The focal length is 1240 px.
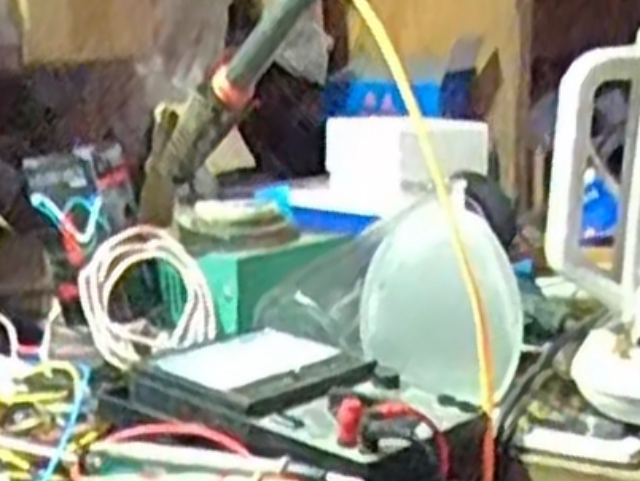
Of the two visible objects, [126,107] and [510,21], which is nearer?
[126,107]

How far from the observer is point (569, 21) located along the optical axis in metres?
1.376

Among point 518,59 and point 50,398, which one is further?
point 518,59

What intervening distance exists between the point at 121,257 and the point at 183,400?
6.62 inches

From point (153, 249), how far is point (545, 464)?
0.292 m

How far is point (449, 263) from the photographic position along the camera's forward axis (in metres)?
0.676

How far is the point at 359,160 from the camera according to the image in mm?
990

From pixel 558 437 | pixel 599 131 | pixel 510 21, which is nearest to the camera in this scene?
pixel 558 437

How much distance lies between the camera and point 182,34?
95.9cm

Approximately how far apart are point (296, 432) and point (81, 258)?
251 mm

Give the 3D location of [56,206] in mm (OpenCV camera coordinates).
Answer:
(-166, -21, 790)

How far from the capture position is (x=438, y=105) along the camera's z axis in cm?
115.2

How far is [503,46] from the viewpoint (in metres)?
1.201

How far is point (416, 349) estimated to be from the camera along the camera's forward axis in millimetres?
704

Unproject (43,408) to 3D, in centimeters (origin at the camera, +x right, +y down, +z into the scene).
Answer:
(-15.4, 9.4, 69.2)

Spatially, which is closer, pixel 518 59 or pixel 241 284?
pixel 241 284

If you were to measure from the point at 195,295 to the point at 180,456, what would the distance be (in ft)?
0.771

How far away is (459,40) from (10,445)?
2.132 feet

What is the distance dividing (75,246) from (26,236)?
6.7 centimetres

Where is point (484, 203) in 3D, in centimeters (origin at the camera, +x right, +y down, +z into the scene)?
(11.2, -2.5, 84.1)

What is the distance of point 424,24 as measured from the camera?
1218mm

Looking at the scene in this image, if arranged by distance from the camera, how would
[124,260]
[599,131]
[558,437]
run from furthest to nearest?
1. [599,131]
2. [124,260]
3. [558,437]

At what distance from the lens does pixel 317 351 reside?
70.2cm
